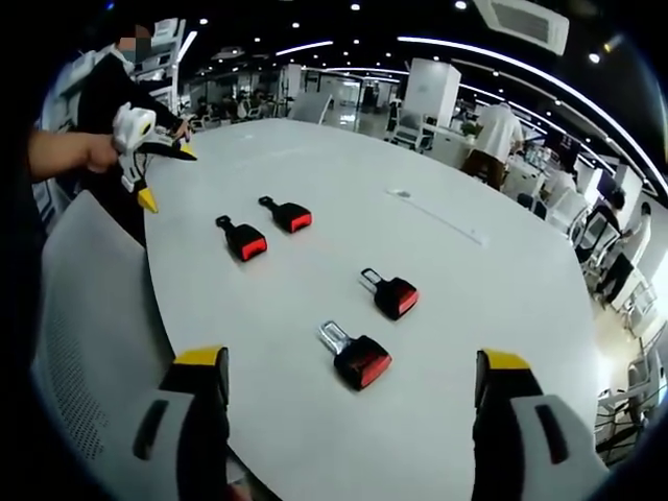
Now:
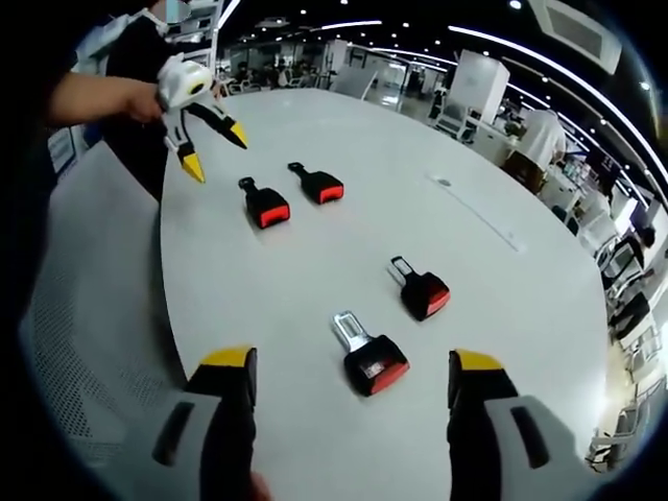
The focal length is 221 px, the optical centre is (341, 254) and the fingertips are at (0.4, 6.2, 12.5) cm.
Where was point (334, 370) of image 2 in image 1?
[325, 372]
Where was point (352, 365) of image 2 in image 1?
[341, 366]
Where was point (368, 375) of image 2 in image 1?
[357, 371]
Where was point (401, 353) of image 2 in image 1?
[382, 348]
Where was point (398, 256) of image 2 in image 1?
[367, 268]
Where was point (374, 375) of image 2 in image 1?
[361, 371]
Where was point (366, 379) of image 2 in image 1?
[356, 375]
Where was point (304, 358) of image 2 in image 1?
[297, 366]
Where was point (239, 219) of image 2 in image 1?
[222, 255]
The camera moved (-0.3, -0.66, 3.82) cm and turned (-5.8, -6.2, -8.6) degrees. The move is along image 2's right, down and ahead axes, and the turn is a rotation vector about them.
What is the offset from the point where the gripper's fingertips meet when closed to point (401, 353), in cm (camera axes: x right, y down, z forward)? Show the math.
In image 1: (382, 348)
Lens distortion: too large to triangulate
Depth by eye ≈ 18.4 cm
Right of the camera ≈ 5.5 cm
Down from the camera ≈ 9.1 cm
Offset = (right, down, depth) − fingertips = (5.5, 9.1, 18.4) − (0.4, 6.2, 12.5) = (5.1, 2.9, 5.9) cm
Would the fingertips close on that exact spot? no
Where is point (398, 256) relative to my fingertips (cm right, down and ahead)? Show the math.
In image 1: (367, 268)
Lens distortion: small
Corrected for the turn = (367, 268) rotated by (5.8, 6.2, 8.6) degrees = (391, 251)
Parallax in x = 391 − 398 = -7 px, too small to triangulate
Depth by eye ≈ 28.3 cm
Right of the camera = (x − centre x) × depth ÷ focal length = (398 − 341) × 28.3 ÷ 221 = 7.3 cm
Down from the camera = (y − centre y) × depth ÷ focal length = (256 − 254) × 28.3 ÷ 221 = 0.3 cm
Offset = (right, down, depth) − fingertips = (7.3, 0.3, 28.3) − (0.4, 6.2, 12.5) = (6.9, -5.9, 15.8) cm
Would the fingertips close on that exact spot? no
